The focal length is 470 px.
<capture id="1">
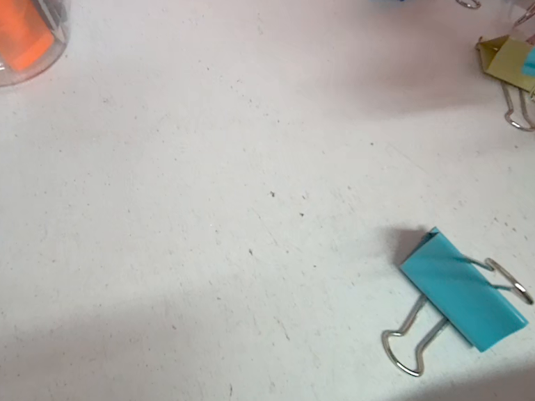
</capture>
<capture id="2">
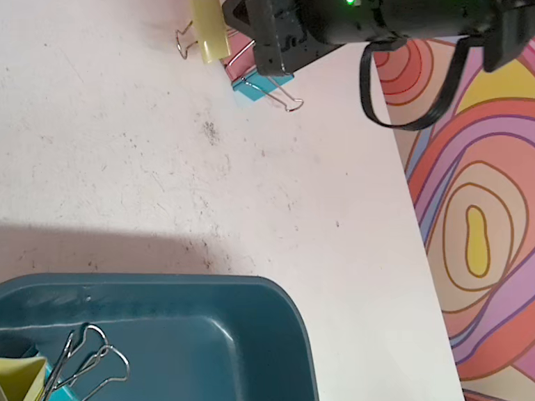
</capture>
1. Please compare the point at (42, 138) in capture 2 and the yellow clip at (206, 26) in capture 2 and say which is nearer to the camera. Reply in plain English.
The point at (42, 138) in capture 2, by the look of it.
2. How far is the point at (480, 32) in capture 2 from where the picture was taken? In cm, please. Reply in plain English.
The depth is 24.3 centimetres.
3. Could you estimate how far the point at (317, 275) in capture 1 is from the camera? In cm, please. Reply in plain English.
That's 22.7 centimetres.
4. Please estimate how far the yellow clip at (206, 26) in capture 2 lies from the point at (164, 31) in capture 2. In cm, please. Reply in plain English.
That's roughly 5.2 centimetres.
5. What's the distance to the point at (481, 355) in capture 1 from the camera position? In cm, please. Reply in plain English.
Somewhere near 24.0 centimetres.
